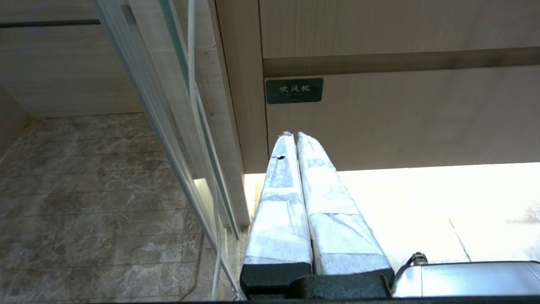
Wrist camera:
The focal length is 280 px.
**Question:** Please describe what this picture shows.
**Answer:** A gripper with two pale, wrapped fingers is positioned before wood-toned panels bearing a small dark sign with Chinese characters, with a glass panel and a brown tiled surface to the left.

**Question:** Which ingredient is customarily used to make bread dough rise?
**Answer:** Yeast

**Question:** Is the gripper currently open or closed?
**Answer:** Closed, or very nearly so

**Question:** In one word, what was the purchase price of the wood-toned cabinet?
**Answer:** Unknown

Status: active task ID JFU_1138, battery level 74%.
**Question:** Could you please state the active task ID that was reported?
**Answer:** The active task ID is JFU_1138.

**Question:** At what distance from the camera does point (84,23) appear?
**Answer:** I'd say 34.1 in.

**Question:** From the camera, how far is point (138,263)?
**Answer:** Approximately 27.9 in.

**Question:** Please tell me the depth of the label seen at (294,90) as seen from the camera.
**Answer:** It's roughly 19.4 in from the lens.

